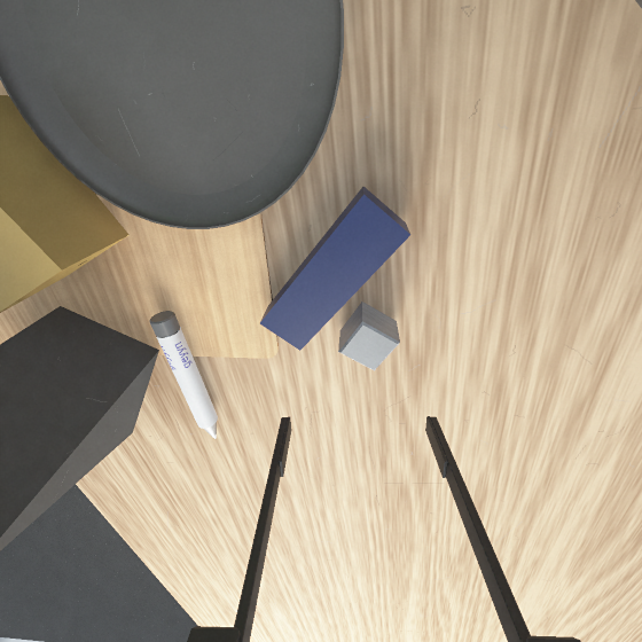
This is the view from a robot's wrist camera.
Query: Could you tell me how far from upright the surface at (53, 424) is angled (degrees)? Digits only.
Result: 0
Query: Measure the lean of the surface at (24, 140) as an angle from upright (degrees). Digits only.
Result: 0
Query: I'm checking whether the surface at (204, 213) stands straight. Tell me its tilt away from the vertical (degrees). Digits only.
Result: 67
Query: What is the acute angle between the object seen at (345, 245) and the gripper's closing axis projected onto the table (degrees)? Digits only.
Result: 50
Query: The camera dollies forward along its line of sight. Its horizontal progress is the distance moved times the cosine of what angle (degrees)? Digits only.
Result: 58
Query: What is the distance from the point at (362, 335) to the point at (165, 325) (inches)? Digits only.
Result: 5.0
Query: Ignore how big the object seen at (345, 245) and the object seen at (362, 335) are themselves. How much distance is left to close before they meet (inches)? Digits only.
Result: 0.6
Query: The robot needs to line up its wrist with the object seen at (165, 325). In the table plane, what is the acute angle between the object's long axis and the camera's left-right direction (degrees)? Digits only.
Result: 82
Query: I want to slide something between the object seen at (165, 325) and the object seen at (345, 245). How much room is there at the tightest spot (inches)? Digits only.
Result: 2.5
